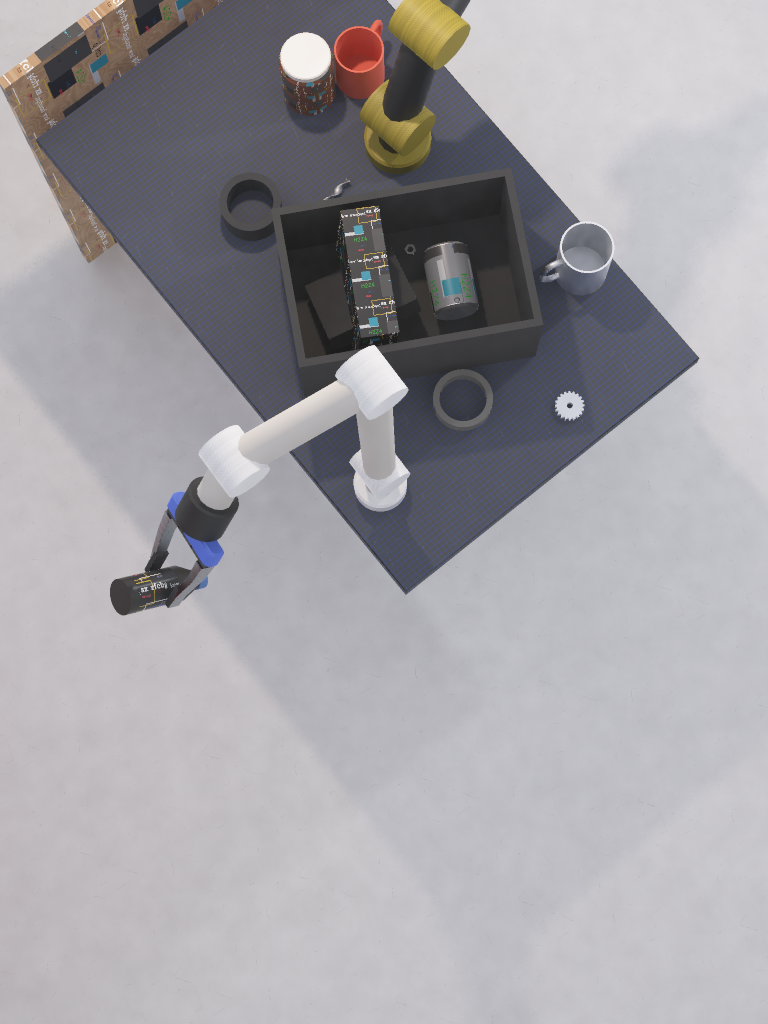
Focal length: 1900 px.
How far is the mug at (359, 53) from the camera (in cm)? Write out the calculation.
Physical span ≈ 11.8 cm
Edge pixels: (359, 26), (359, 98)
Span in the image = 98 − 26 = 72 px
Depth = focal length × physical span / span in the image = 1900 × 11.8 / 72 = 311.4 cm
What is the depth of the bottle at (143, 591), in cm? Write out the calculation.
Physical span ≈ 9.8 cm
Edge pixels: (111, 599), (181, 582)
Span in the image = √((181 − 111)² + (599 − 582)²) = 72 px
Depth = focal length × physical span / span in the image = 1900 × 9.8 / 72 = 258.6 cm
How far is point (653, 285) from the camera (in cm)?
373.0
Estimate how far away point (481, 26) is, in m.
3.844
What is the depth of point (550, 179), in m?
3.777
